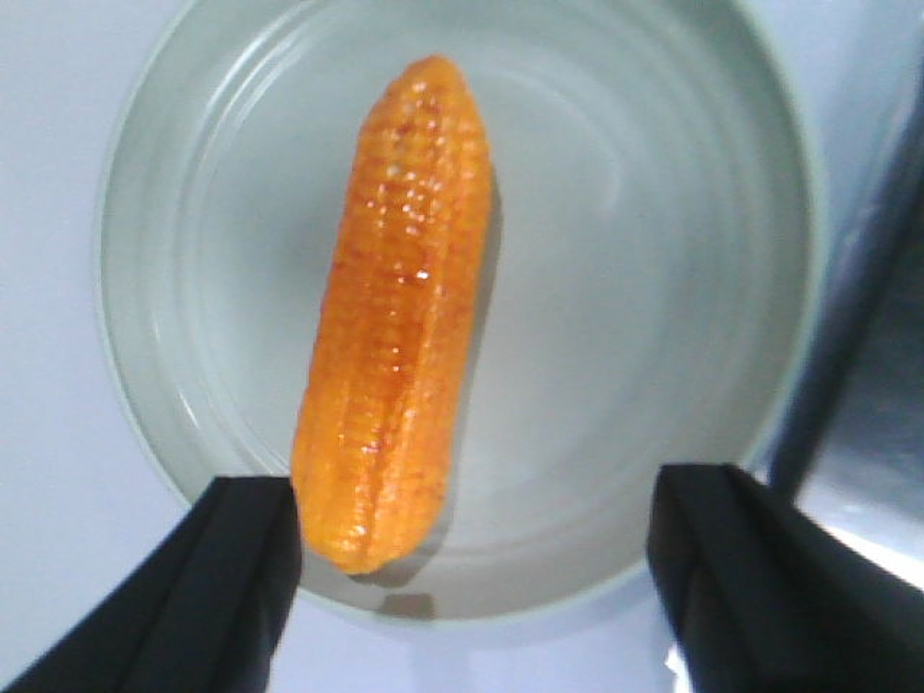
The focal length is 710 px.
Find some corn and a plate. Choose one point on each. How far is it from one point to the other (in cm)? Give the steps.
Corn: at (377, 419), depth ≈ 17.9 cm
Plate: at (653, 273), depth ≈ 19.8 cm
Difference in the image plane ≈ 8.4 cm
Depth difference = 19.8 - 17.9 = 1.9 cm
Straight-line distance = √(difference in the image plane² + depth difference²) = √(8.4² + 1.9²) = 8.6 cm
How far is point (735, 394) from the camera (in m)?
0.181
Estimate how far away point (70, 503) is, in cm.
25.3
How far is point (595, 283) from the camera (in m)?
0.202
